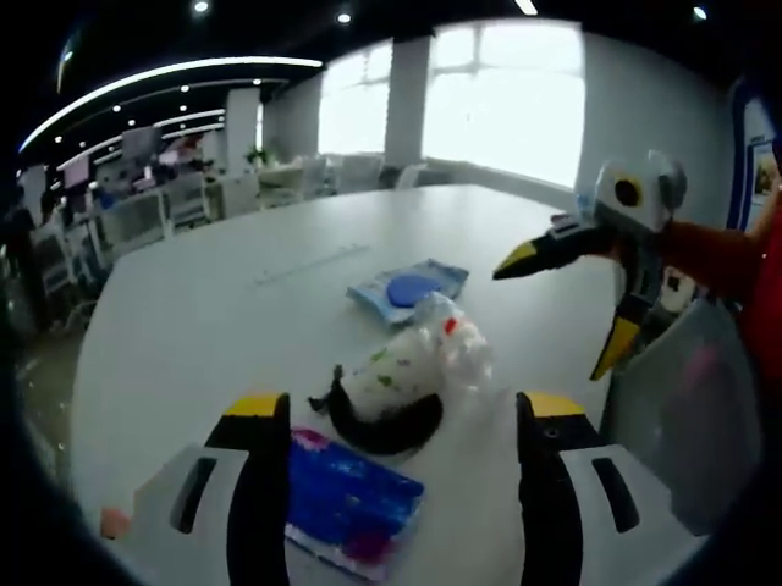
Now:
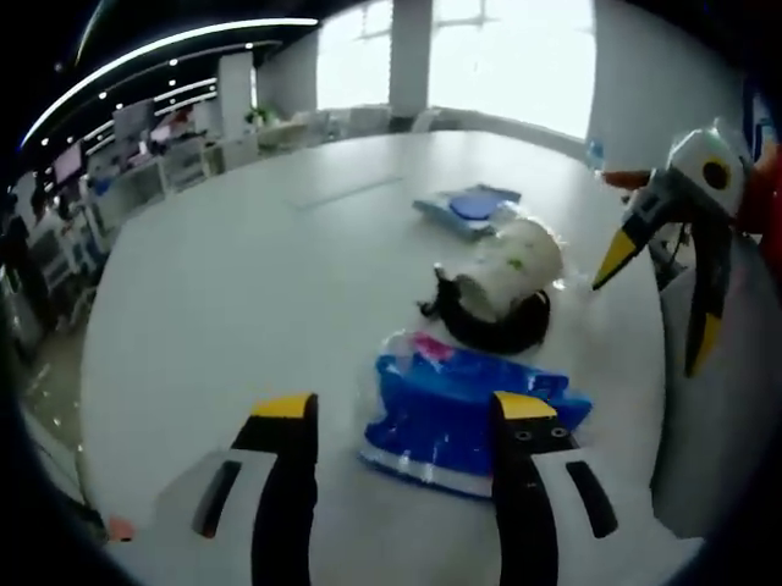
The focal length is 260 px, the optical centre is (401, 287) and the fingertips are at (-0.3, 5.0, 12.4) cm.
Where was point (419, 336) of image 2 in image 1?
[302, 429]
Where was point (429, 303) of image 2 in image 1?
[319, 400]
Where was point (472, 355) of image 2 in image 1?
[340, 452]
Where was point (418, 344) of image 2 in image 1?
[299, 435]
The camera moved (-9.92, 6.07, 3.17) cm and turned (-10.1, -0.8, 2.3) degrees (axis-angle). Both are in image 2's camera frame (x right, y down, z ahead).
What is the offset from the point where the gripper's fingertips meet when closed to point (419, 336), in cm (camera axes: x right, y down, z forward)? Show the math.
Same point in image 1: (302, 429)
Lens distortion: too large to triangulate
Depth ~ 19.2 cm
Right of the camera = (x - centre x) * depth / focal length = (419 - 401) * 19.2 / 260 = 1.3 cm
Down from the camera = (y - centre y) * depth / focal length = (336 - 287) * 19.2 / 260 = 3.6 cm
From the fingertips = (right, down, depth) - fingertips = (1.3, 3.6, 19.2) - (-0.3, 5.0, 12.4) = (1.6, -1.4, 6.8) cm
Is that point where the fingertips would close? no
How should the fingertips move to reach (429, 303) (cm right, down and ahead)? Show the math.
Same point in image 1: (319, 400)
Lens distortion: too large to triangulate
Depth ~ 22.4 cm
Right of the camera = (x - centre x) * depth / focal length = (429 - 401) * 22.4 / 260 = 2.4 cm
Down from the camera = (y - centre y) * depth / focal length = (303 - 287) * 22.4 / 260 = 1.4 cm
From the fingertips = (right, down, depth) - fingertips = (2.4, 1.4, 22.4) - (-0.3, 5.0, 12.4) = (2.7, -3.6, 10.0) cm
Is that point where the fingertips would close? no
